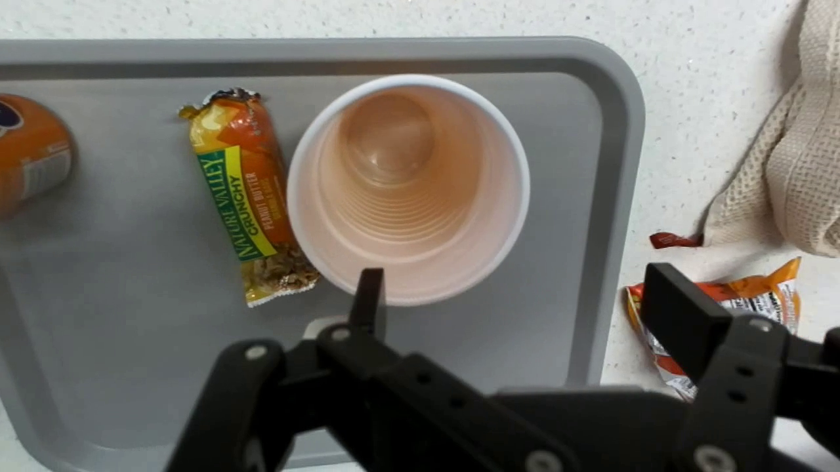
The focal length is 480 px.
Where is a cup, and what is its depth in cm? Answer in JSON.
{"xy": [406, 202], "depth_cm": 28.0}
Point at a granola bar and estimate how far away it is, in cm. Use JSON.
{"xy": [240, 189], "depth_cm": 26.1}
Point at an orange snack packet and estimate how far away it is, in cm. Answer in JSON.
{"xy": [765, 297], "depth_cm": 32.6}
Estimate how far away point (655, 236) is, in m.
0.341
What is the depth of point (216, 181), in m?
0.259
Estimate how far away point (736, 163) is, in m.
0.328
